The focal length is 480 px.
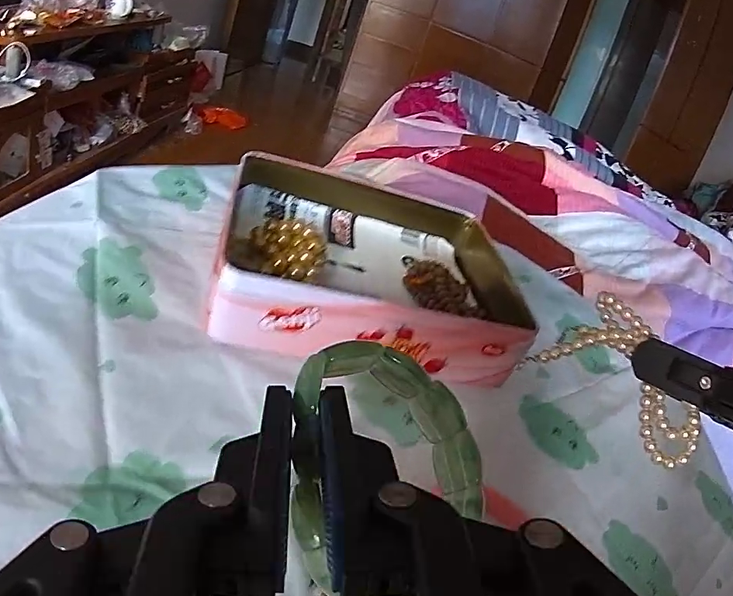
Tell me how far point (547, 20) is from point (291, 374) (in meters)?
3.092

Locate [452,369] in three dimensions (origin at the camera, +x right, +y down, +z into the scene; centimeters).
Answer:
(5.2, 4.2, 28.1)

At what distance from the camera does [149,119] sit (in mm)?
1607

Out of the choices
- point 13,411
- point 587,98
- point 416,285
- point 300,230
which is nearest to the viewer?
point 13,411

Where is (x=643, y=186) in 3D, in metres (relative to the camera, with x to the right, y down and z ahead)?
(1.159, -0.435, 1.698)

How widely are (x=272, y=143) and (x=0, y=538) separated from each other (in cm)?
223.8

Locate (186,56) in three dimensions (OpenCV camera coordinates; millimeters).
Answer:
(-704, -982, 1655)

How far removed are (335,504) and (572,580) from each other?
0.041 meters

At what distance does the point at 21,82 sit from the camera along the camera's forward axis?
0.858 meters

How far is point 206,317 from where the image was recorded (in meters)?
0.254

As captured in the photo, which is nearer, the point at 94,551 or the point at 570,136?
the point at 94,551

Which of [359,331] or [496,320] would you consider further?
[496,320]

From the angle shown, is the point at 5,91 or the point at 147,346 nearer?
the point at 147,346

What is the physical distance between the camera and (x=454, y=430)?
12.1 centimetres

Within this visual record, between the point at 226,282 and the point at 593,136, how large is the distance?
3.745 meters

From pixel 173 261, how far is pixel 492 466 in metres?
0.222

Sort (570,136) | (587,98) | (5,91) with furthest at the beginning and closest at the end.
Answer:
1. (587,98)
2. (570,136)
3. (5,91)

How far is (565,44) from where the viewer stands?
2422mm

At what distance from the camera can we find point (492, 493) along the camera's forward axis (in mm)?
227

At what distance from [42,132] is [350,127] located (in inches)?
83.42

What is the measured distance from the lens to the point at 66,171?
1201 mm

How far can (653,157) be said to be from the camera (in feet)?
8.840

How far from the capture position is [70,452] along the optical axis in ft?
0.513
